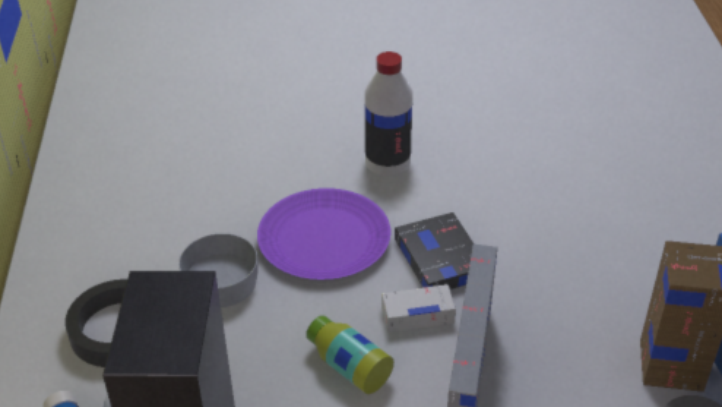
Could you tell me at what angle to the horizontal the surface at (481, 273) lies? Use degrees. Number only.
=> 0
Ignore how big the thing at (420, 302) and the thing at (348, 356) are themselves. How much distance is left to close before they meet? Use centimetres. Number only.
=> 3.8
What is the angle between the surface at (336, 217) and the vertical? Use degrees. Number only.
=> 89
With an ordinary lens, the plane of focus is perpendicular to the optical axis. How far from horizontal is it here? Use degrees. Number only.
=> 49
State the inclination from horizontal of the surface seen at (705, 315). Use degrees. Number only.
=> 90
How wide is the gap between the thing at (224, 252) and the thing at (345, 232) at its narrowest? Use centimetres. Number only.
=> 1.3
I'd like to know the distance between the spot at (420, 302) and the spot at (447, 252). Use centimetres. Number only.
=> 8.5
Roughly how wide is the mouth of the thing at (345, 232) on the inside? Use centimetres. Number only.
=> 14.9
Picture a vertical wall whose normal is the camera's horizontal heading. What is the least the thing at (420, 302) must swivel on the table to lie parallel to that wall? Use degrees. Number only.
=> 10
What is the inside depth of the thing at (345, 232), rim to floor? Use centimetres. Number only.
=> 1.0
